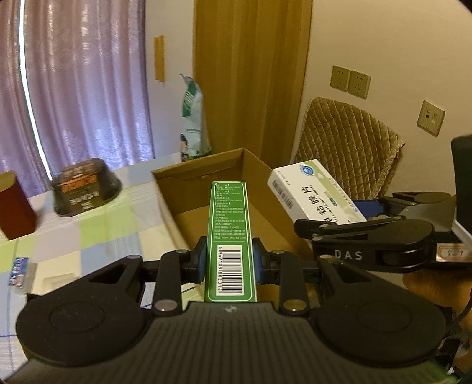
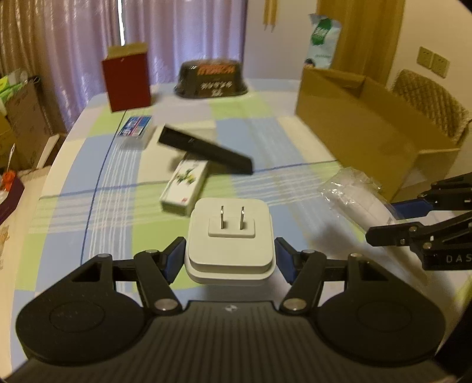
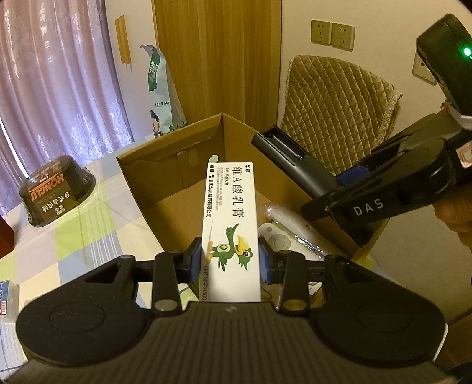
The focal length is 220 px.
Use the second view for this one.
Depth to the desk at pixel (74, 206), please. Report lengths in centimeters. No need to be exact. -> 27 centimeters
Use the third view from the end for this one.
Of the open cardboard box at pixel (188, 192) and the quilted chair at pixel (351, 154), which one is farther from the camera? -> The quilted chair
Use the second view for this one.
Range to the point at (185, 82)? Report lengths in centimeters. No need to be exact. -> 52 centimeters
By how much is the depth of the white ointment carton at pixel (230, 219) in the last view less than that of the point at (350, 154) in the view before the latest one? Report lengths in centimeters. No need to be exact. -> 19 centimeters
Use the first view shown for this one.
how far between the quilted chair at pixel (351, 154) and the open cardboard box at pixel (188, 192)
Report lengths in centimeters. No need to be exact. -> 57 centimeters
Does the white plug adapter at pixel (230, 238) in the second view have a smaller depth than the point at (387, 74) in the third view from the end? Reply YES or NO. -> YES
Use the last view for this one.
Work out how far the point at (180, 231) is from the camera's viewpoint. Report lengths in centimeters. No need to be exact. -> 36 centimeters
